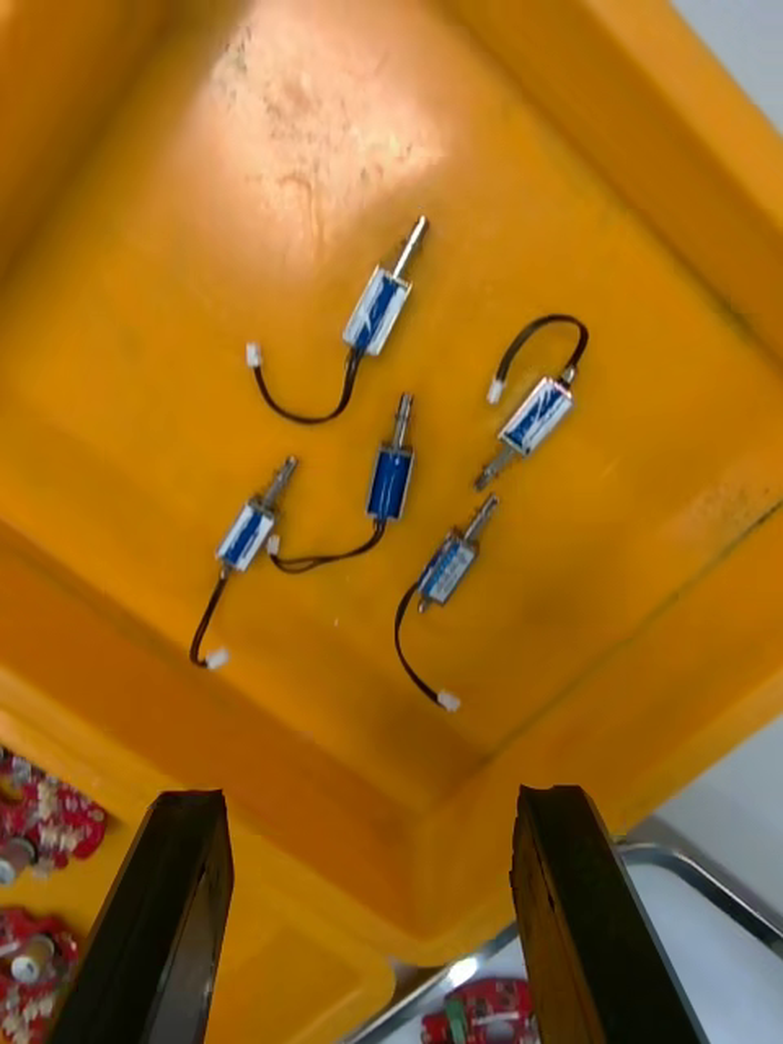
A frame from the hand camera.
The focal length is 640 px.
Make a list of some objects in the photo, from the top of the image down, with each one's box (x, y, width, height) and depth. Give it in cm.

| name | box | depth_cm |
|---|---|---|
| yellow plastic bin | [0, 0, 783, 1011] | 24.4 |
| blue solenoid with wire | [343, 215, 86, 141] | 23.7 |
| blue solenoid with wire | [475, 313, 114, 176] | 25.0 |
| blue solenoid with wire | [367, 393, 47, 129] | 25.8 |
| blue solenoid with wire | [189, 457, 110, 213] | 26.7 |
| blue solenoid with wire | [418, 494, 81, 118] | 26.5 |
| yellow plastic bin | [0, 679, 395, 365] | 32.5 |

